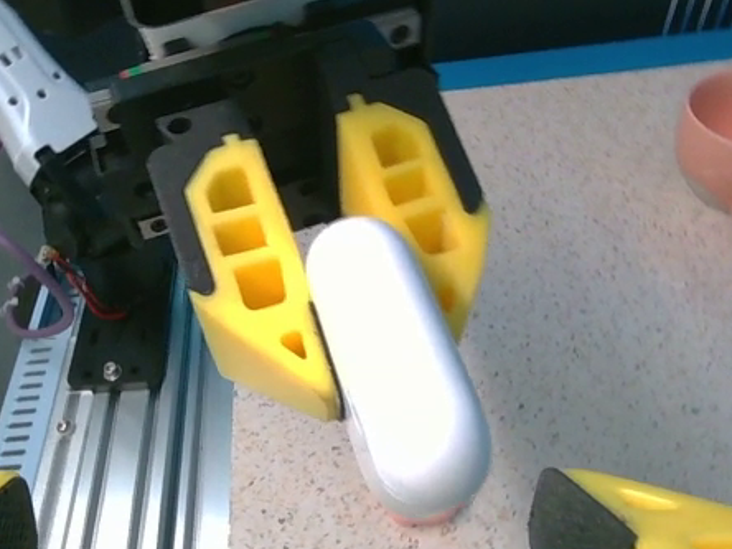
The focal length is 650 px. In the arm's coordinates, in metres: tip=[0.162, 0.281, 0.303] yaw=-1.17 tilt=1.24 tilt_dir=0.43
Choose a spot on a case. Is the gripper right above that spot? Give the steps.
Case: pixel (399, 358)
Going straight down, the gripper lands: below the picture
Gap right in the picture: about 0.021 m
Gap up in the picture: about 0.029 m
Picture right, in the arm's axes = (cos(yaw), sin(yaw)) = (cos(-1.17), sin(-1.17)) = (0.390, -0.921)
Picture up, in the arm's axes = (-sin(yaw), cos(yaw)) = (0.921, 0.390)
Move = gap right * picture right + gap up * picture up = 0.021 * (0.390, -0.921) + 0.029 * (0.921, 0.390) = (0.035, -0.008) m
Target = tip + move = (0.162, 0.281) + (0.035, -0.008) = (0.197, 0.273) m
Distance to move = sqrt(0.035^2 + (-0.008)^2) = 0.036 m
Lined up (within 0.02 m)? 0.036 >= 0.02, so no
